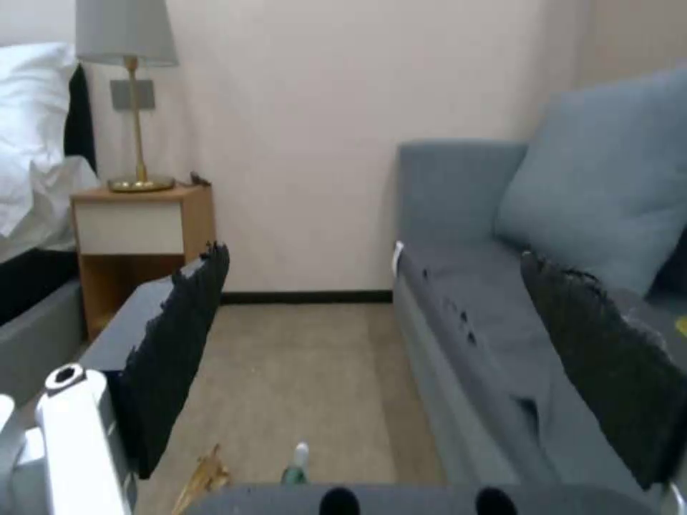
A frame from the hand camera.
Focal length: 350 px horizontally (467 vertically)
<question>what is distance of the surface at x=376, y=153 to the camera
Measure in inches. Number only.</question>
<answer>61.1</answer>
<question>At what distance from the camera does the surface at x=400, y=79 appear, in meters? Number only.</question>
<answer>1.492</answer>
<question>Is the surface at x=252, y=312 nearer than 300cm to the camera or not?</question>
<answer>yes</answer>
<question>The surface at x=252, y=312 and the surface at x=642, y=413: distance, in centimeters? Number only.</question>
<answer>159.8</answer>
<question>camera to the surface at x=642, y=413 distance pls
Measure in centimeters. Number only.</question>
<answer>7.4</answer>
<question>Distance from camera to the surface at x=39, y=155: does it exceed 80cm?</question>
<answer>yes</answer>
